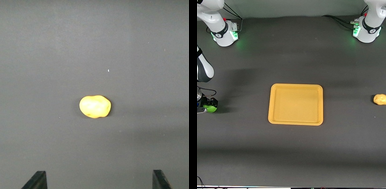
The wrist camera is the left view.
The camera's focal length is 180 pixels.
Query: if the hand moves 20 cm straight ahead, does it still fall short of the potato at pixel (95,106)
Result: Yes
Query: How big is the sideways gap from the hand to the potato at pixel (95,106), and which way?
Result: Should be 0.037 m to the left.
